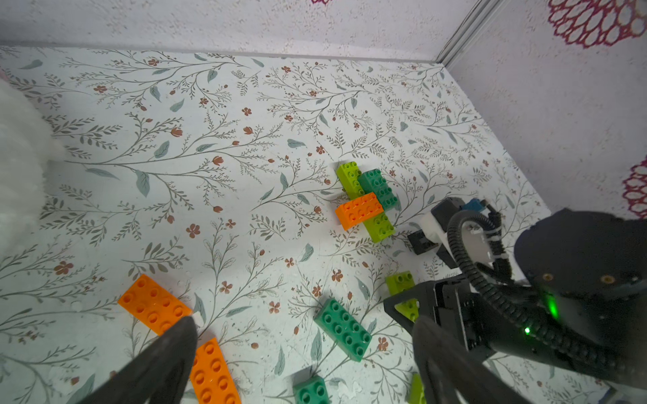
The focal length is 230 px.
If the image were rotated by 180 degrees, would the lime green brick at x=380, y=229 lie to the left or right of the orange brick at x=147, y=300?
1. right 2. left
2
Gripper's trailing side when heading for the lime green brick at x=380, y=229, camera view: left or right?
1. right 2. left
2
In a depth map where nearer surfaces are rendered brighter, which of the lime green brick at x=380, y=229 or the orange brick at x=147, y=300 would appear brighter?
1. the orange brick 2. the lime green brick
1
